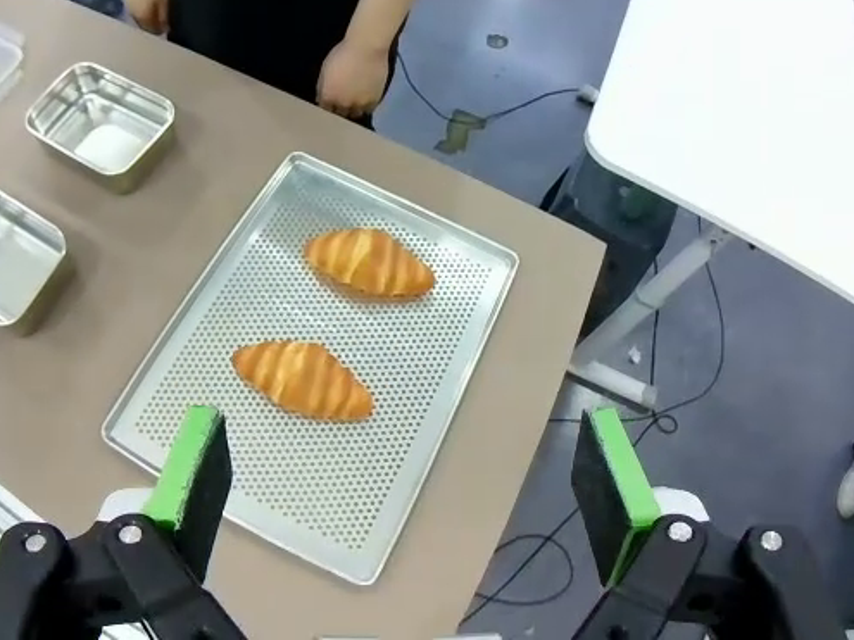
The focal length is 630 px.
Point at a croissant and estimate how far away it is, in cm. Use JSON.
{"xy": [299, 376], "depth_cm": 58.2}
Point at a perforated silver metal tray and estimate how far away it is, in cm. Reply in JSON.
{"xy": [323, 489], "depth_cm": 57.5}
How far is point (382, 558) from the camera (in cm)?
54.7
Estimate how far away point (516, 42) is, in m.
2.234
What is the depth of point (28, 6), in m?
0.845
